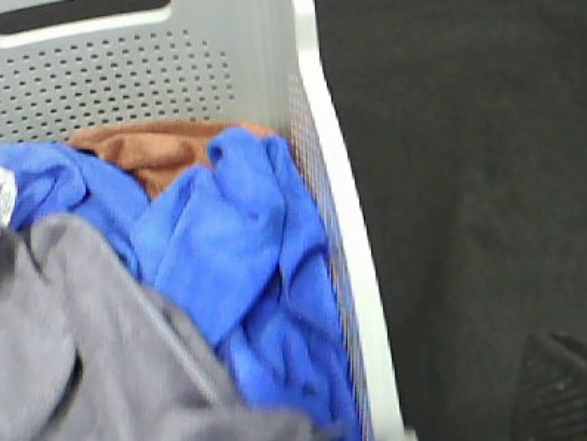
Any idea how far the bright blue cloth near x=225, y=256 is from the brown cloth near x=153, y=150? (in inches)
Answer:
5.0 inches
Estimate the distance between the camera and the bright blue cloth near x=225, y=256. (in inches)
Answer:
16.0 inches
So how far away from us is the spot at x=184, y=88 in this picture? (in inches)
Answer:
19.4 inches
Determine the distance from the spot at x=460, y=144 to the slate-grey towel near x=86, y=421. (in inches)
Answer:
12.8 inches
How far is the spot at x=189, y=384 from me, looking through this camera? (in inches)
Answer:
14.4 inches
